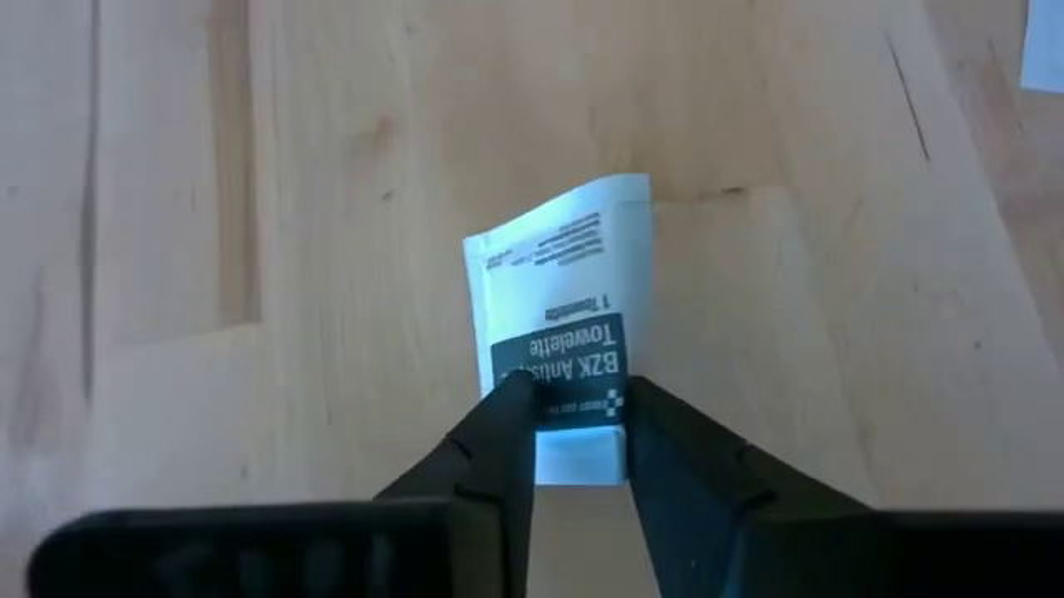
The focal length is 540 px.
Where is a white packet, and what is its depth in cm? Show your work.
Location: (559, 264)
Endpoints: (557, 198), (557, 484)
Span in the image = 484 - 198 = 286 px
Actual span: about 5.4 cm
Depth = focal length * actual span / span in the image = 540 * 5.4 / 286 = 10.2 cm
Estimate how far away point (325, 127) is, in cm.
14.0
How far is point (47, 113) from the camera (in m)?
0.15
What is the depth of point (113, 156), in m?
0.14
